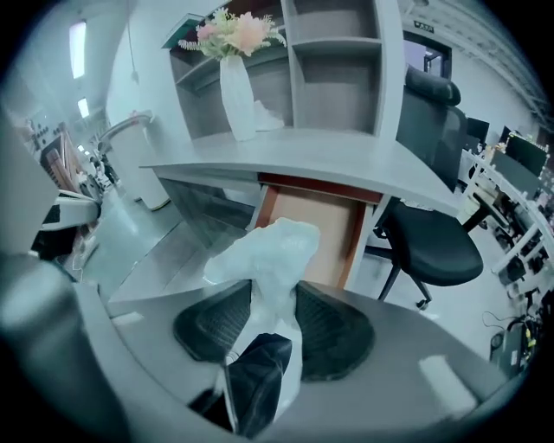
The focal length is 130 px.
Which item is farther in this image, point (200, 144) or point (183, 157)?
point (200, 144)

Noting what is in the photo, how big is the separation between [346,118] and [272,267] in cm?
53.9

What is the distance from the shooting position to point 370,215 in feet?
0.558

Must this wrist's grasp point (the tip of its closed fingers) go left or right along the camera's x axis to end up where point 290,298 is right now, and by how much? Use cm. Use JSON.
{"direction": "right", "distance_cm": 1.9}

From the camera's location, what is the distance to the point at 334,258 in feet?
0.736

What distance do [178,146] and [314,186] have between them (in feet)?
2.360

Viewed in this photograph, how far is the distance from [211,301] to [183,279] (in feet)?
3.267

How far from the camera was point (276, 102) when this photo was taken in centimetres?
38.8

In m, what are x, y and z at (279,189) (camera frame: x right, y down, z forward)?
(0.008, -0.062, 0.281)

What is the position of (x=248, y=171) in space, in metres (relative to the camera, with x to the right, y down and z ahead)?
(-0.050, -0.084, 0.230)

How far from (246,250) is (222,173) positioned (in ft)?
0.727

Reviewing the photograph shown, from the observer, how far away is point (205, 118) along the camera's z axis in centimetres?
60.4

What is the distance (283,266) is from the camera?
0.320 ft

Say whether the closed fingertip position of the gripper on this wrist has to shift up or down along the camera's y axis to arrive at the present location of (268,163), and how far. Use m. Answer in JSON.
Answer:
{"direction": "up", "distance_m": 0.119}

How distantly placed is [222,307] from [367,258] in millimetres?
930

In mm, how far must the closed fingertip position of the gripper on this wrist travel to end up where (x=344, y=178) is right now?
120

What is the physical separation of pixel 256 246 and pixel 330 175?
10.0 centimetres

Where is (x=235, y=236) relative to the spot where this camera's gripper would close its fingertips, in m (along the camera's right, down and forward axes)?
(-0.302, 0.097, 0.883)

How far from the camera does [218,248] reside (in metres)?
0.920

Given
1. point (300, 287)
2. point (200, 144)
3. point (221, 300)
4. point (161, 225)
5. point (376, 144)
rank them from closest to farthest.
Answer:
point (221, 300) → point (300, 287) → point (376, 144) → point (200, 144) → point (161, 225)

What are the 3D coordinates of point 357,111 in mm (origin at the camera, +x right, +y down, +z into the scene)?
(280, -366, 333)

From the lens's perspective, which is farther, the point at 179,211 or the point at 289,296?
the point at 179,211

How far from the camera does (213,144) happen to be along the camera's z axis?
1.106ft

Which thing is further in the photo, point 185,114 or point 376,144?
point 185,114

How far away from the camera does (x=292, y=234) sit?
100 millimetres

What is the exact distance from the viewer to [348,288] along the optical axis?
0.547 feet

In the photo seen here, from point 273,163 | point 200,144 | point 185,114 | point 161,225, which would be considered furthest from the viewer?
point 161,225
